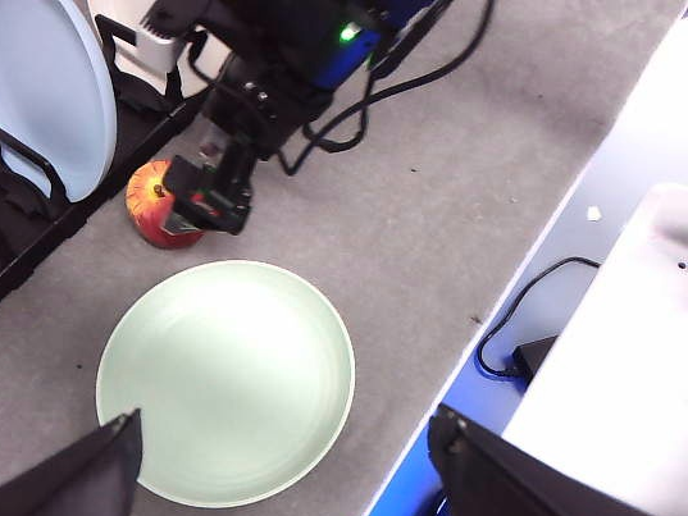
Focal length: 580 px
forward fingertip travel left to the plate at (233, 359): 0.314 meters
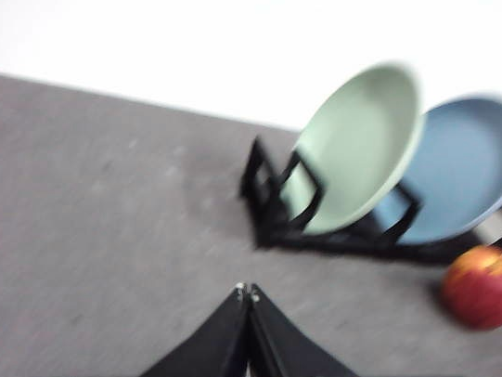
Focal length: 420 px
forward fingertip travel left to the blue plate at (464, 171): 0.356 meters
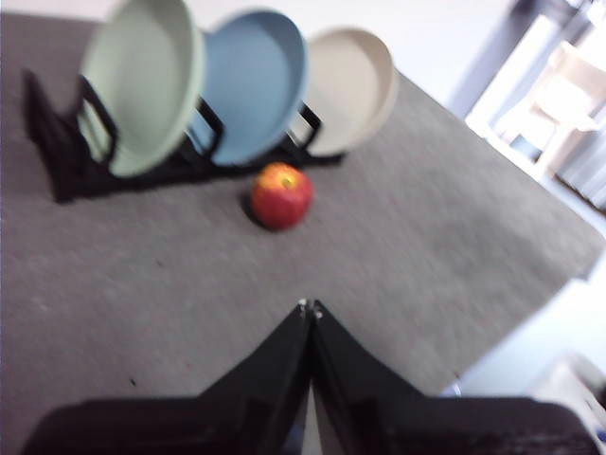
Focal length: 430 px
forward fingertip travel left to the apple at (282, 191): 0.342 meters
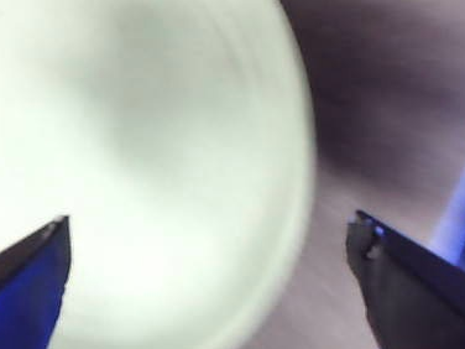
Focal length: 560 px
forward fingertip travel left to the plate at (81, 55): 0.092 meters
